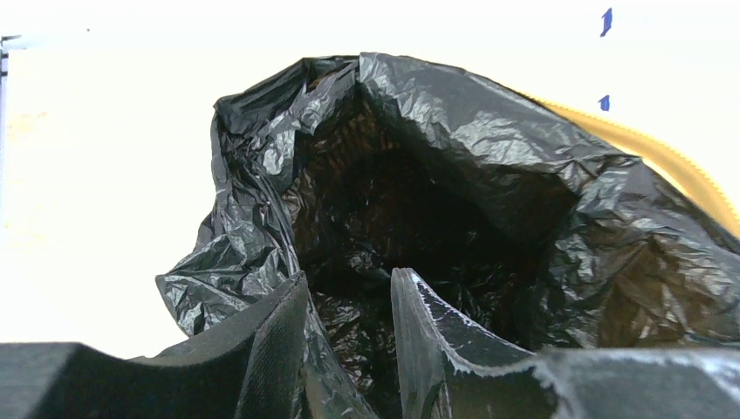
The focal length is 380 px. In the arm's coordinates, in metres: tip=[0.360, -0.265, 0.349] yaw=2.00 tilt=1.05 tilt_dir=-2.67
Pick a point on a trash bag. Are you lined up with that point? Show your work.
Trash bag: pixel (599, 237)
Where the gripper would land if lowered vertically: (378, 283)
Offset right in the picture ~ 0.102 m
Offset up in the picture ~ 0.015 m
Picture right, in the arm's axes = (cos(yaw), sin(yaw)) = (cos(2.00), sin(2.00)) = (-0.416, 0.909)
Picture up, in the arm's axes = (-sin(yaw), cos(yaw)) = (-0.909, -0.416)
Move = offset right * picture right + offset up * picture up = 0.102 * (-0.416, 0.909) + 0.015 * (-0.909, -0.416) = (-0.056, 0.086) m
New position = tip + move = (0.360, -0.265) + (-0.056, 0.086) = (0.304, -0.179) m
Distance to move = sqrt((-0.056)**2 + 0.086**2) = 0.103 m
Lined up (within 0.02 m)? 0.103 >= 0.02, so no
